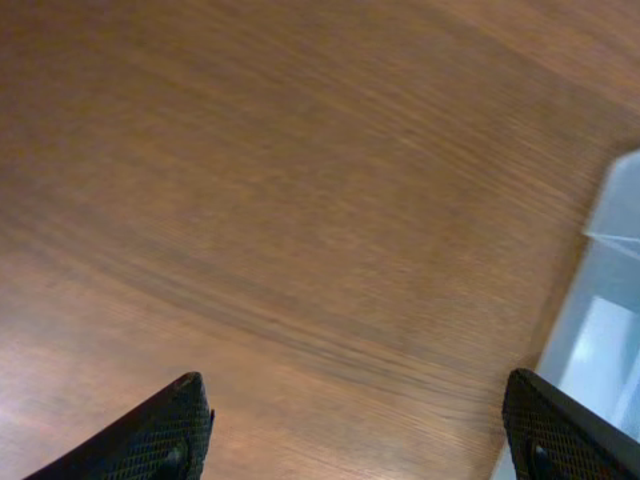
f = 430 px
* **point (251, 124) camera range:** 30.4 centimeters
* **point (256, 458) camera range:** 30.9 centimeters
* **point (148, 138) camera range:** 30.1 centimeters
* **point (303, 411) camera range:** 31.0 centimeters
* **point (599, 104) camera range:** 31.6 centimeters
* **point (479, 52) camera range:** 31.1 centimeters
